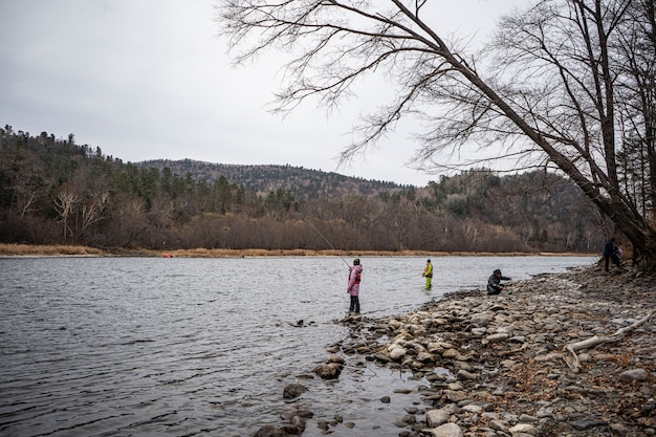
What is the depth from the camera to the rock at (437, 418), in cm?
553.1
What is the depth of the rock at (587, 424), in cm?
455.5
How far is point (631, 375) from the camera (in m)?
5.316
